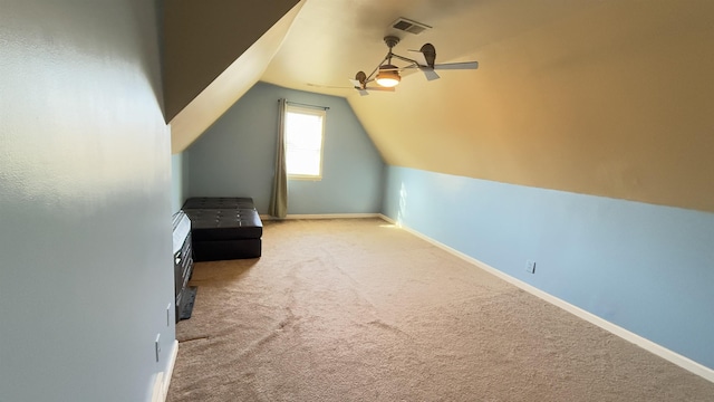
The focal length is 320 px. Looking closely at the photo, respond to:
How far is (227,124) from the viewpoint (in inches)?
205

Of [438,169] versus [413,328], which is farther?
[438,169]

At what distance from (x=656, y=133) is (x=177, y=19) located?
9.65 feet

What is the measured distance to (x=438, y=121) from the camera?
3945 mm

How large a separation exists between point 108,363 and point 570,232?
355 cm

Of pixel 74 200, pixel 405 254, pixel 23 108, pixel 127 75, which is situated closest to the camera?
pixel 23 108

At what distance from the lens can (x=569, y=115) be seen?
2.53m

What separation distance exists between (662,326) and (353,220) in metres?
4.48

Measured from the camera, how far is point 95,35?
0.82 m

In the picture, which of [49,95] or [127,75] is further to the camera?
[127,75]

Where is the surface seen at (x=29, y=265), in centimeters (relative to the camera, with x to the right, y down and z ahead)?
(-58, 11, 56)

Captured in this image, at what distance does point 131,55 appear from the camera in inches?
42.5

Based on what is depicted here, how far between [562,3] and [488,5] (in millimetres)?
409

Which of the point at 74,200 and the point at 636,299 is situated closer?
the point at 74,200

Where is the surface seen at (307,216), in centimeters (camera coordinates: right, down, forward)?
(-94, 29, 601)

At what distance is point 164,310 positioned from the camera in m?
1.72

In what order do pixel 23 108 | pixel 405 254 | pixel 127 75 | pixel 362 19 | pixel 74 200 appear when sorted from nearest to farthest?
1. pixel 23 108
2. pixel 74 200
3. pixel 127 75
4. pixel 362 19
5. pixel 405 254

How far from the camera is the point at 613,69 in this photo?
2035mm

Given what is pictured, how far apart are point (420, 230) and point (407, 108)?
2.06m

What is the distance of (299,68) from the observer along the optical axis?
4.09 m

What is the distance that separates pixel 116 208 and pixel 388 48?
2.70 m

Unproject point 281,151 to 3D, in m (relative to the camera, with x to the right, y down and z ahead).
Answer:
(-1.30, -0.86, 5.47)

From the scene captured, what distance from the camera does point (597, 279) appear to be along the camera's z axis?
112 inches
